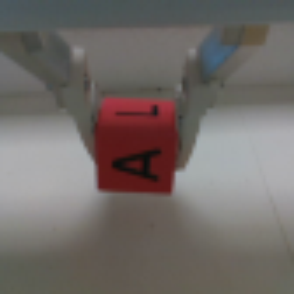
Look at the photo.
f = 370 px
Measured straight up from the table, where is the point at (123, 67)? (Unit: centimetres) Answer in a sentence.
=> Measured up from the table, the point at (123, 67) is at 2.1 centimeters.
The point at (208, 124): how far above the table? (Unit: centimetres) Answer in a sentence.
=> The point at (208, 124) is 0.0 centimeters above the table.
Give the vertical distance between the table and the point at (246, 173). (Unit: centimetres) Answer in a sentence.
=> Measured up from the table, the point at (246, 173) is at 0.0 centimeters.
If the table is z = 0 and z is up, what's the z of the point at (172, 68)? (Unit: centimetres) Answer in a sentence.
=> Relative to the table, the height of the point at (172, 68) is 1.9 centimeters.
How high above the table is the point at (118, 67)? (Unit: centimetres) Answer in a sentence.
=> The point at (118, 67) is 2.1 centimeters above the table.
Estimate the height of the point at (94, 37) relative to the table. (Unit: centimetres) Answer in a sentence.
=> The point at (94, 37) is 4.6 centimeters above the table.
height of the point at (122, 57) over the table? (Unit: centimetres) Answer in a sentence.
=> Measured up from the table, the point at (122, 57) is at 2.9 centimeters.
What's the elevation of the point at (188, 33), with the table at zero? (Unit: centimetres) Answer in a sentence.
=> The point at (188, 33) is 4.6 centimeters above the table.
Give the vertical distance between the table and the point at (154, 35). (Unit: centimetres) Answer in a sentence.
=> The point at (154, 35) is 4.6 centimeters above the table.
